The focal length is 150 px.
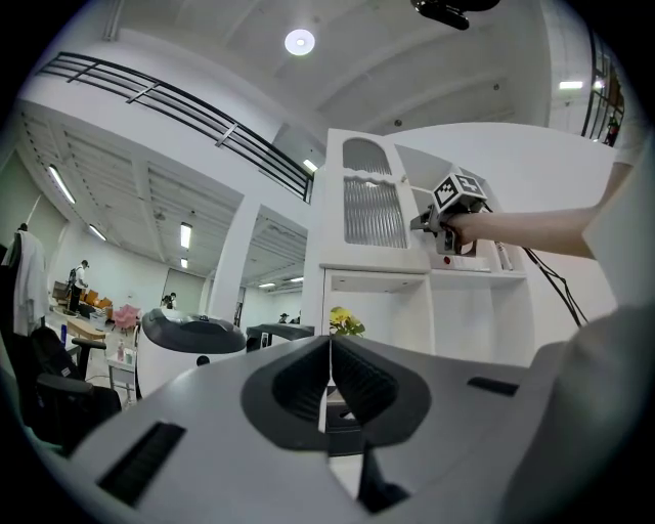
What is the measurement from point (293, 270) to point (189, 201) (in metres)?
3.216

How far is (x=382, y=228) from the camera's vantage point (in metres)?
0.399

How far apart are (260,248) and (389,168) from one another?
3367mm

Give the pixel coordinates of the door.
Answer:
(373,205)

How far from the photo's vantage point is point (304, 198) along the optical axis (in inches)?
102.21

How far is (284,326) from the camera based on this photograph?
3.364 feet

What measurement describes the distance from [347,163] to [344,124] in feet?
14.418

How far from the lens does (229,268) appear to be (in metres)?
1.298

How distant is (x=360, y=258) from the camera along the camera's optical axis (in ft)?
1.187

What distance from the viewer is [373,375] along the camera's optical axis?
6.6 centimetres

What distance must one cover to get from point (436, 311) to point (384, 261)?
0.817m

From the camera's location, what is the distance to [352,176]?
0.461 m

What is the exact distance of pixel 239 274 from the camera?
1.348 metres

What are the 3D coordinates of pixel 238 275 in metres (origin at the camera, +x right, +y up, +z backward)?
(-0.838, -0.126, -1.338)

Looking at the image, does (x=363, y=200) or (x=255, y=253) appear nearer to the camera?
(x=363, y=200)

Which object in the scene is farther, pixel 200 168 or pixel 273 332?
pixel 200 168

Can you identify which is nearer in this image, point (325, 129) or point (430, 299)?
point (430, 299)

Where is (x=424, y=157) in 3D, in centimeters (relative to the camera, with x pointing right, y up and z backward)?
(49.8, 54.8, -63.8)
